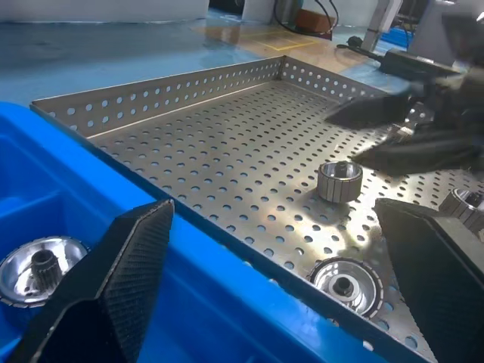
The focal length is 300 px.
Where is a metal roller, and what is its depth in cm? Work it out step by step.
Pixel: (340, 178)
Endpoints: (318, 181), (361, 181)
Apparent size = 361 - 318 = 43 px
Real size ~ 3.4 cm
Depth = focal length * real size / apparent size = 300 * 3.4 / 43 = 23.7 cm
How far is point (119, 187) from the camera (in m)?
0.12
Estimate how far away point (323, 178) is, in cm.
24.0
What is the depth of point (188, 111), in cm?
34.5
